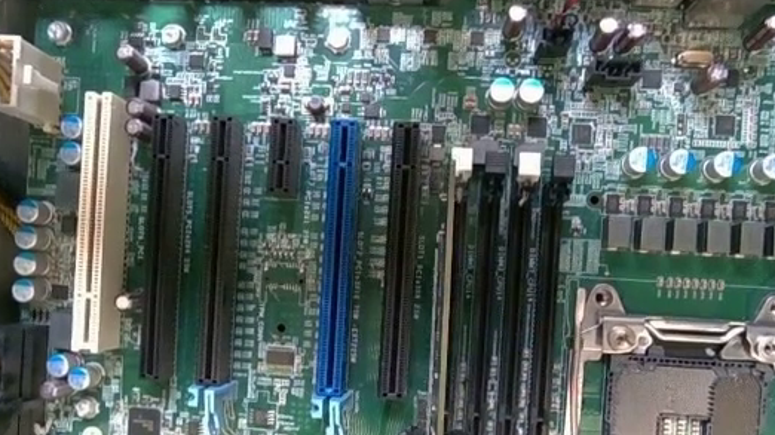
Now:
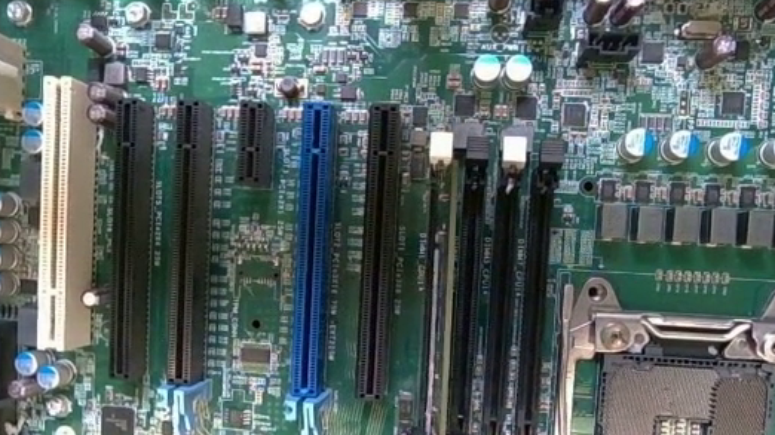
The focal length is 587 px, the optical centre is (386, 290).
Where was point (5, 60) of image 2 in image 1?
[47, 76]
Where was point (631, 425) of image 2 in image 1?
[636, 422]
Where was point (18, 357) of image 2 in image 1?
[50, 359]
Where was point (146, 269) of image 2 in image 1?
[175, 275]
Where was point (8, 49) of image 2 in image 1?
[49, 66]
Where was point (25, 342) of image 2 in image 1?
[57, 344]
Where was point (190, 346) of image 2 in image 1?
[219, 348]
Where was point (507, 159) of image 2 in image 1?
[522, 173]
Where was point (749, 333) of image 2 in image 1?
[743, 335]
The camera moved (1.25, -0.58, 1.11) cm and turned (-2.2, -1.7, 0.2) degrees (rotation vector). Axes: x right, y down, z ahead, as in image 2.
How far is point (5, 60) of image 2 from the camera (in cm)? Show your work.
In image 1: (47, 76)
Lens distortion: small
Without the rotation = (47, 76) rotated by (2.2, 1.7, -0.2) degrees = (64, 55)
Disparity in x = 64 - 5 = 59 px
Pixels from centre = 64 - 386 = -322 px
Depth = (focal length * move right - pixels from centre * move ahead) / disparity = (587 * 1.25 - (-322) * 1.11) / 59 = (733.75 - (-357.42)) / 59 = 1091.17 / 59 = 18.5 cm
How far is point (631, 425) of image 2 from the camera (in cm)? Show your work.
In image 1: (636, 422)
Lens distortion: small
Without the rotation = (636, 422) rotated by (2.2, 1.7, -0.2) degrees = (655, 399)
Disparity in y = 399 - 425 = -26 px
Pixels from centre = 399 - 290 = 109 px
Depth = (focal length * move down - pixels from centre * move ahead) / disparity = (587 * (-0.58) - 109 * 1.11) / (-26) = (-340.46 - 120.99) / (-26) = -461.45 / (-26) = 17.7 cm
